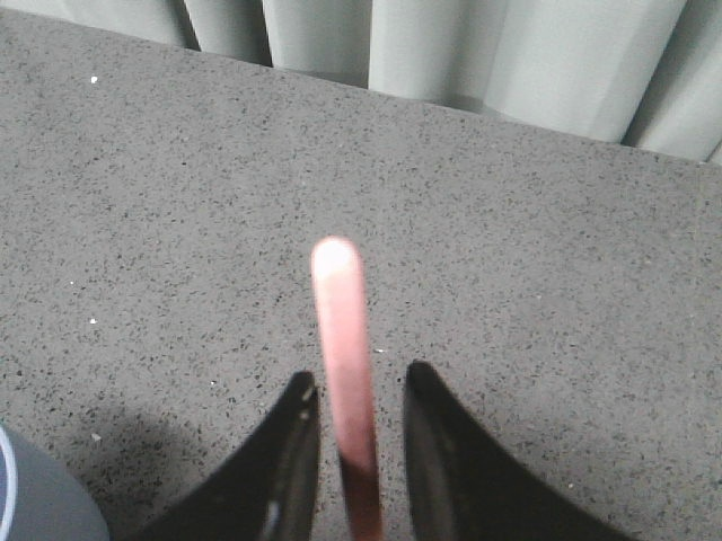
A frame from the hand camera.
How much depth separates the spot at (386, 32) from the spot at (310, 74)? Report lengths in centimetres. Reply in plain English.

The difference in camera distance, the spot at (310, 74) minus the spot at (386, 32), is 7.1 centimetres.

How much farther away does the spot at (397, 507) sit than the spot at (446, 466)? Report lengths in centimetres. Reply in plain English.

The range offset of the spot at (397, 507) beyond the spot at (446, 466) is 18.1 centimetres.

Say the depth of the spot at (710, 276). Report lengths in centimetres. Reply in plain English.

The depth of the spot at (710, 276) is 32.3 centimetres.

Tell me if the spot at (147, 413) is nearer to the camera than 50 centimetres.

Yep

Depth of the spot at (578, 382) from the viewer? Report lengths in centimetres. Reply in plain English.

From the lens, the spot at (578, 382) is about 28.9 centimetres away.

